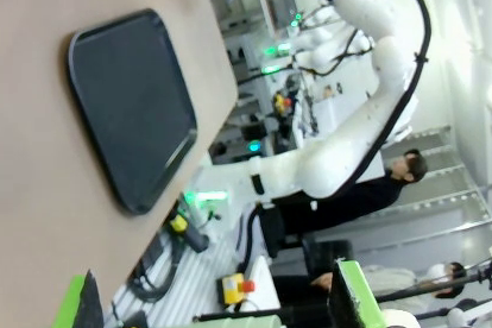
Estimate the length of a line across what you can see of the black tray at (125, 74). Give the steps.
Physical size ≈ 26.4 cm
Edges: (107, 24), (163, 188)
Size in pixels = sqrt((163 - 107)^2 + (188 - 24)^2) = 173 px
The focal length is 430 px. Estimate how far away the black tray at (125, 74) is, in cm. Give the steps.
Distance = focal length * physical size / size in pixels = 430 * 26.4 / 173 = 65.6 cm
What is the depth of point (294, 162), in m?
1.068
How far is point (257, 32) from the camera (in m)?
2.666
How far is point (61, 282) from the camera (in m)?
0.429
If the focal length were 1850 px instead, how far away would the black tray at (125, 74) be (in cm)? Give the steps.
Distance = focal length * physical size / size in pixels = 1850 * 26.4 / 173 = 282.3 cm
